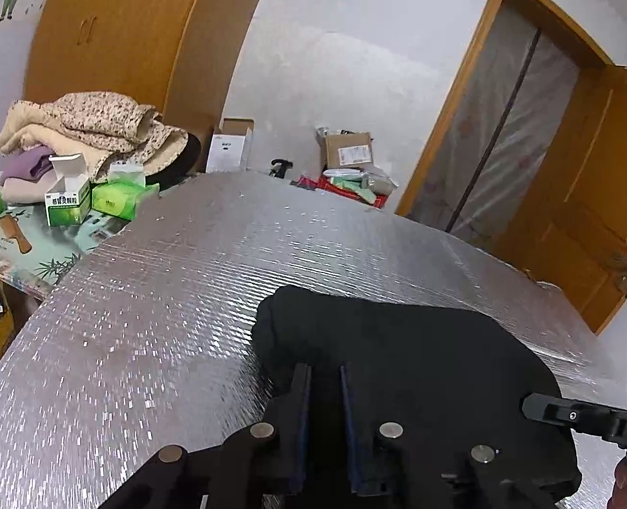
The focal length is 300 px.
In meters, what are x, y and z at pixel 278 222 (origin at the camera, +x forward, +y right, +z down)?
(0.397, -0.047, -0.043)

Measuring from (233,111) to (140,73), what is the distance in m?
0.620

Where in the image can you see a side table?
[14, 254]

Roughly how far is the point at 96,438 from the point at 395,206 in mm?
1467

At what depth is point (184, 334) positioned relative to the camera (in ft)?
0.670

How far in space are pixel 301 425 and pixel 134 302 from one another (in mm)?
199

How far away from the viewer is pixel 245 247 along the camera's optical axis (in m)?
0.323

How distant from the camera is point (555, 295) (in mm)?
575

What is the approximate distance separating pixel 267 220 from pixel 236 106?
113.0 cm

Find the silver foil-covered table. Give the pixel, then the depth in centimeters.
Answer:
(135, 341), 18.4 centimeters

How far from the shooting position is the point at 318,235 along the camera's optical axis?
1.302ft

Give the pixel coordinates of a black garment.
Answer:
(403, 341)

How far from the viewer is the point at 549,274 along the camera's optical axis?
1.152 meters

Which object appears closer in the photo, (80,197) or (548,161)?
(80,197)

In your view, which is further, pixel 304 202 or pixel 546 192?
pixel 546 192

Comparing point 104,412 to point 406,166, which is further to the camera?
point 406,166

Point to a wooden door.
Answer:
[621,186]

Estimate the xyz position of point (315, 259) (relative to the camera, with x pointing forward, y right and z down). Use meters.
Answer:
(0.343, 0.002, 0.005)

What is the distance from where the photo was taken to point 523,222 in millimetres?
1502

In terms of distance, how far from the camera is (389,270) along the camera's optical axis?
37.1 cm

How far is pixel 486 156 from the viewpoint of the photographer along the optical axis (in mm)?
1495
